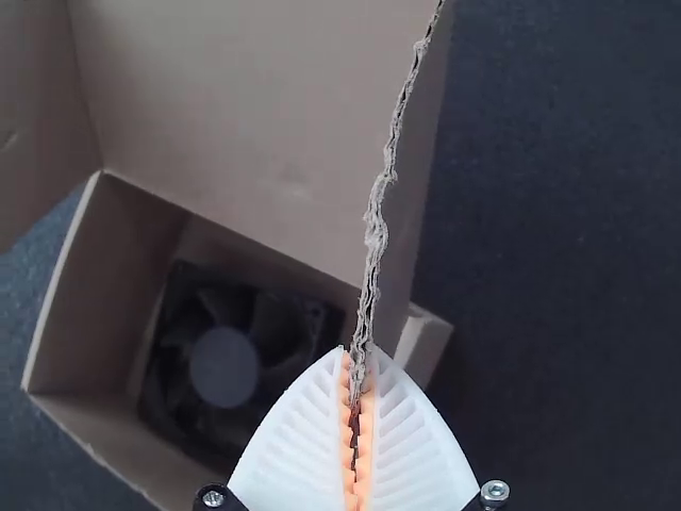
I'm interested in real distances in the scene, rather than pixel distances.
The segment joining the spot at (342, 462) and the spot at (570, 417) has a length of 7.8 inches.
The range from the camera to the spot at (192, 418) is 11.8 inches.
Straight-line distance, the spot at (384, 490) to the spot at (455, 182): 8.8 inches.
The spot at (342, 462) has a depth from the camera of 4.3 inches.
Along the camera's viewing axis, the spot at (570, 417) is 10.5 inches out.
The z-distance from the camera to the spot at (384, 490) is 4.0 inches.
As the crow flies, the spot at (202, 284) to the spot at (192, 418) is 2.9 inches.
